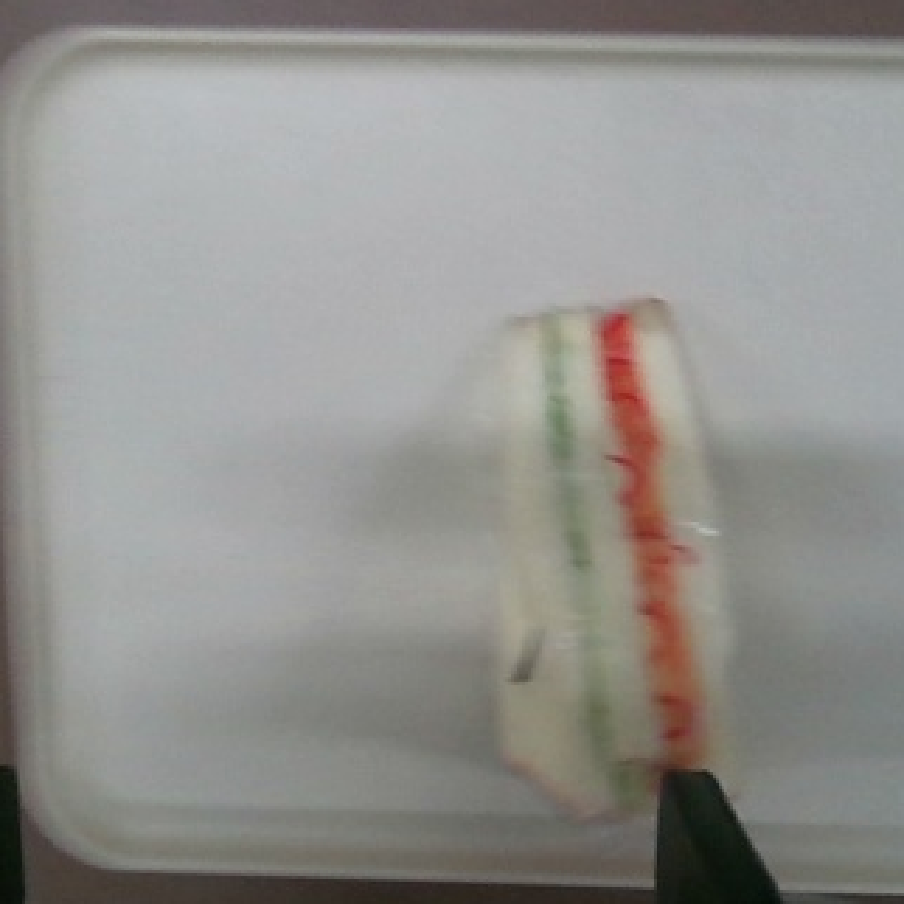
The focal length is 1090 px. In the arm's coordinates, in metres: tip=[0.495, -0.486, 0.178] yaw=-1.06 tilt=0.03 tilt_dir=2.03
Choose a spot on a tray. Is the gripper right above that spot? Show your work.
Tray: pixel (256, 310)
Spot straight below the gripper: (402, 511)
Offset right in the picture ≈ -0.043 m
Offset up in the picture ≈ 0.063 m
Picture right, in the arm's axes = (cos(yaw), sin(yaw)) = (cos(-1.06), sin(-1.06)) = (0.489, -0.872)
Picture up, in the arm's axes = (-sin(yaw), cos(yaw)) = (0.872, 0.489)
Move = offset right × picture right + offset up × picture up = -0.043 × (0.489, -0.872) + 0.063 × (0.872, 0.489) = (0.034, 0.068) m
New position = tip + move = (0.495, -0.486) + (0.034, 0.068) = (0.529, -0.418) m
Distance to move = √(0.034² + 0.068²) = 0.076 m
Lined up (within 0.02 m)? 0.076 ≥ 0.02, so no
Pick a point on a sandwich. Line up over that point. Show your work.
Sandwich: pixel (616, 562)
Spot straight below the gripper: (402, 511)
Offset right in the picture ≈ 0.062 m
Offset up in the picture ≈ -0.008 m
Picture right, in the arm's axes = (cos(yaw), sin(yaw)) = (cos(-1.06), sin(-1.06)) = (0.489, -0.872)
Picture up, in the arm's axes = (-sin(yaw), cos(yaw)) = (0.872, 0.489)
Move = offset right × picture right + offset up × picture up = 0.062 × (0.489, -0.872) + (-0.008) × (0.872, 0.489) = (0.023, -0.058) m
New position = tip + move = (0.495, -0.486) + (0.023, -0.058) = (0.518, -0.544) m
Distance to move = √(0.023² + (-0.058)²) = 0.062 m
Lined up before moving (within 0.02 m)? 0.062 ≥ 0.02, so no
